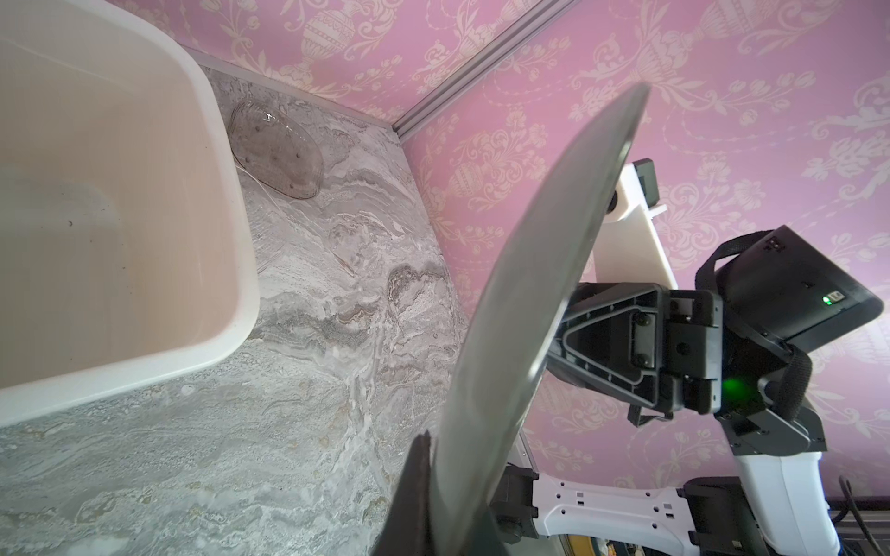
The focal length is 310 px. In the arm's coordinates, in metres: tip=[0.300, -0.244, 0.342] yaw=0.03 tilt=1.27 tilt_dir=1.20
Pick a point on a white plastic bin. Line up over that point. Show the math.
White plastic bin: pixel (131, 298)
Going straight down, the gripper lands at: (126, 490)
Error right in the picture ≈ -0.063 m
Error up in the picture ≈ 0.142 m
Picture right, in the arm's axes = (cos(yaw), sin(yaw)) = (cos(0.03), sin(0.03)) = (1.000, 0.030)
Picture up, in the arm's axes = (-sin(yaw), cos(yaw)) = (-0.030, 1.000)
Move = error right * picture right + error up * picture up = -0.063 * (1.000, 0.030) + 0.142 * (-0.030, 1.000) = (-0.067, 0.140) m
Target = tip + move = (0.300, -0.244) + (-0.067, 0.140) = (0.233, -0.104) m
Distance to move = sqrt((-0.067)^2 + 0.140^2) = 0.155 m
Already lined up (within 0.02 m)? 0.155 >= 0.02, so no
